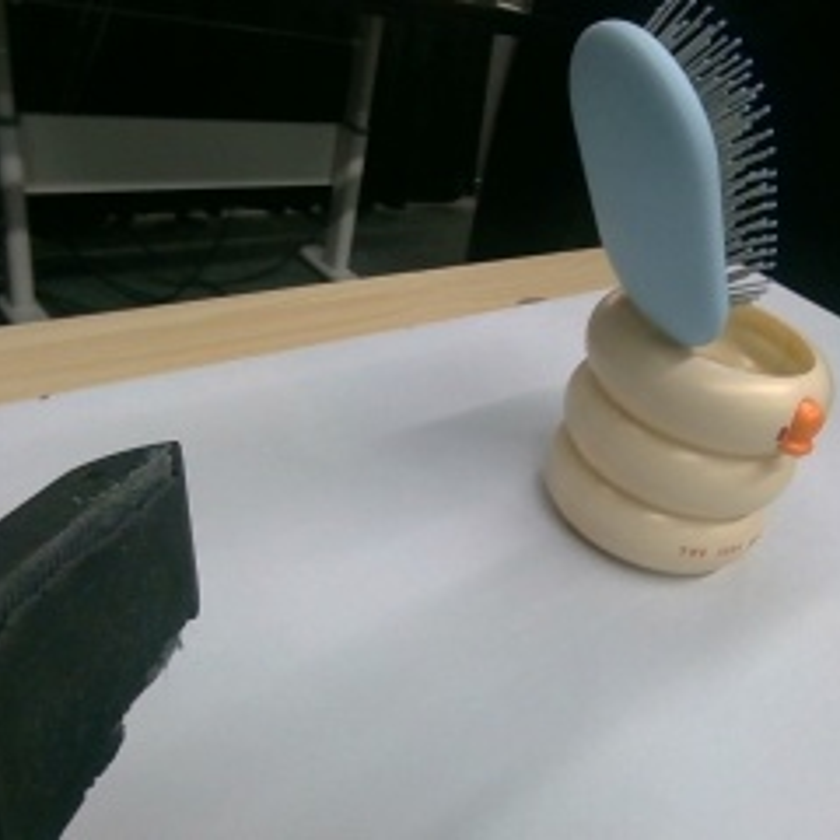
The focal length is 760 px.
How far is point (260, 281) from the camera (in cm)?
184.2
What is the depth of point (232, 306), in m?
0.460
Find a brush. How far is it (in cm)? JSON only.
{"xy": [673, 131], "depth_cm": 20.8}
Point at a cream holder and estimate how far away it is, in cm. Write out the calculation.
Position in the image: (694, 421)
Endpoints: (570, 393), (792, 467)
Size in the image = √((792 − 570)² + (467 − 393)²) = 234 px
Real size ≈ 9.2 cm
Distance = focal length × real size / size in the image = 760 × 9.2 / 234 = 29.9 cm
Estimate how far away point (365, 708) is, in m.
0.234
